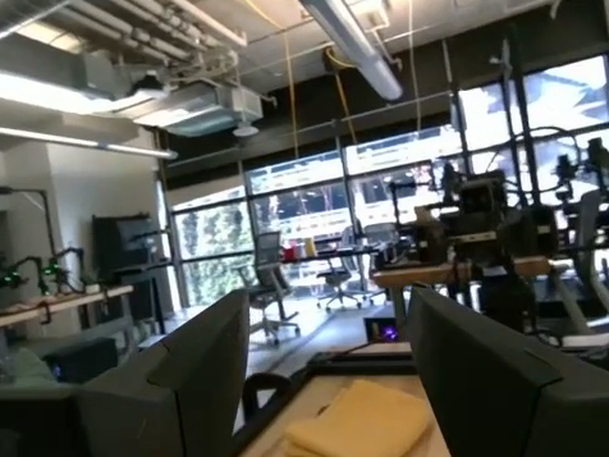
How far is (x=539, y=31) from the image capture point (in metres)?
4.413

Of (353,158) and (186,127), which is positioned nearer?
(353,158)

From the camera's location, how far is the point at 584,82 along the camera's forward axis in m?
4.352

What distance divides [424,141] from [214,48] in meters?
2.472

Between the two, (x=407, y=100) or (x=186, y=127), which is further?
(x=186, y=127)

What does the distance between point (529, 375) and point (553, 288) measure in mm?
2596

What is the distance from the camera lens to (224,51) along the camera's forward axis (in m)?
4.229

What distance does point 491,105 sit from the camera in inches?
172.68

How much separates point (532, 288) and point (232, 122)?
16.673ft

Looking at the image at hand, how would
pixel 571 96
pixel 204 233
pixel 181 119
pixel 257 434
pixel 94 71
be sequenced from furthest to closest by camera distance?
pixel 204 233
pixel 181 119
pixel 571 96
pixel 94 71
pixel 257 434

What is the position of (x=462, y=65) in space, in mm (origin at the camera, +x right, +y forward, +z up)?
(1716, 4593, 1770)

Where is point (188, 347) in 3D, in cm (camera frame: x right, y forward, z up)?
(-2.0, 7.1, -2.1)

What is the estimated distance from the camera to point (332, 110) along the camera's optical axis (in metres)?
5.139

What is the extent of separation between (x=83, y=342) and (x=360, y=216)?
3.141 m

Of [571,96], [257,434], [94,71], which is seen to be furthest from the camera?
[571,96]

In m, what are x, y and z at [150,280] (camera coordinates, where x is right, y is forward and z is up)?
(-1.835, 4.831, -0.624)

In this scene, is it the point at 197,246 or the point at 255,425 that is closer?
the point at 255,425

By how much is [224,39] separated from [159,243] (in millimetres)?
2597

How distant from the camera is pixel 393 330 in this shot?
252.8cm

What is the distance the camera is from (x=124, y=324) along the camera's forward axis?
3.787 m

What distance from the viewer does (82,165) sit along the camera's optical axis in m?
4.727

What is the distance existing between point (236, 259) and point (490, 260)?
5018 millimetres

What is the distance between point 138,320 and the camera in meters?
4.646
